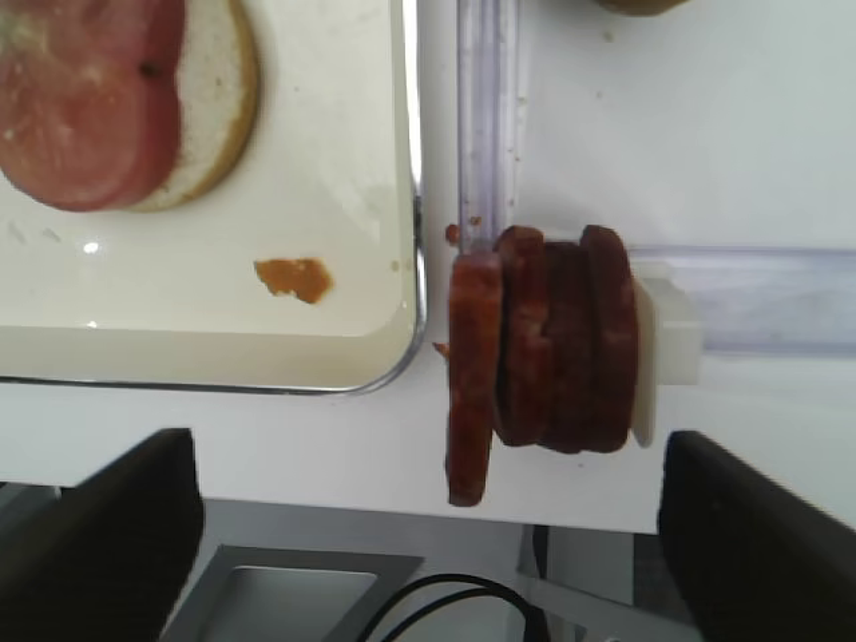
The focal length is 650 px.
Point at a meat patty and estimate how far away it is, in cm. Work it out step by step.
Location: (476, 273)
Edges: (472, 505), (477, 253)
Size in pixels = √((477 - 472)² + (505 - 253)²) = 252 px
True size ≈ 5.8 cm
Distance = focal length × true size / size in pixels = 650 × 5.8 / 252 = 15.0 cm
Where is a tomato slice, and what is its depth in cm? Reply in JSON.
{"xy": [90, 110], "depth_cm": 18.6}
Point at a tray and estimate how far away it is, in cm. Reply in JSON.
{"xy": [117, 297], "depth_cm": 23.1}
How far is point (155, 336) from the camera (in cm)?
23.1
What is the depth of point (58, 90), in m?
0.19
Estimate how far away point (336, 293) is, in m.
0.22
